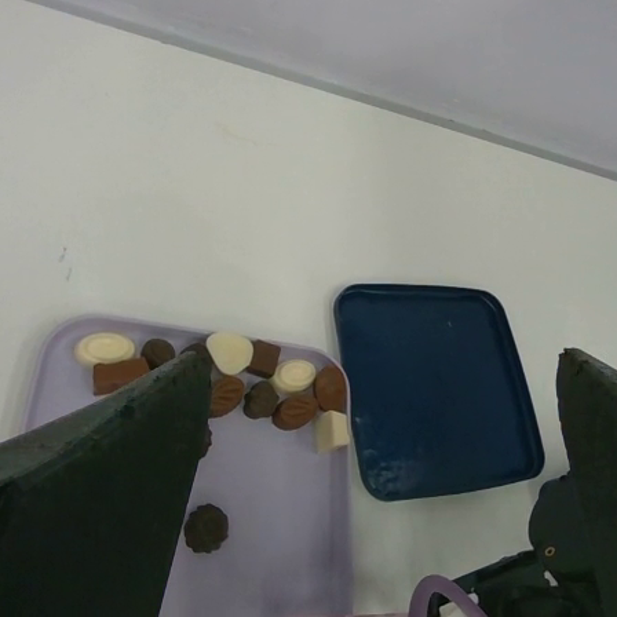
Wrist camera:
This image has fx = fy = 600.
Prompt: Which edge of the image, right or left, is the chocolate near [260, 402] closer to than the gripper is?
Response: left

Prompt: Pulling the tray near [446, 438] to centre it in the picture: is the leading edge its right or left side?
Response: left

